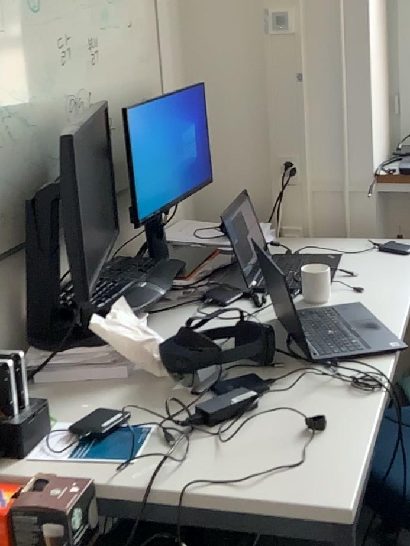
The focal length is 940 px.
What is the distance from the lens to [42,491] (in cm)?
169

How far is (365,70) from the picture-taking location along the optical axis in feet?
10.0

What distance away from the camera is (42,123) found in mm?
2358

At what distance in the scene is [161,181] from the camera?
3.07 m

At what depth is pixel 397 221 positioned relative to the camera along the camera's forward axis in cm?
330

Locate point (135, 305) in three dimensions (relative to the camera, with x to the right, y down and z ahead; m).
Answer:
(-0.18, 0.08, 2.46)

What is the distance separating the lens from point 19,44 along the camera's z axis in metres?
2.22

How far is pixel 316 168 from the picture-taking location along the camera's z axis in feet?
10.3

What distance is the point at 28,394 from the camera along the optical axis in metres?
2.01

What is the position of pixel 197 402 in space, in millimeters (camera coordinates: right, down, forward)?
(-15, 265, 1978)

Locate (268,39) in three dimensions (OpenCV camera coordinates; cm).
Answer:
(21, -79, 311)

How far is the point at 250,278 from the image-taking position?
9.01 feet

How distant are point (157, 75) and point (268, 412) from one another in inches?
58.1
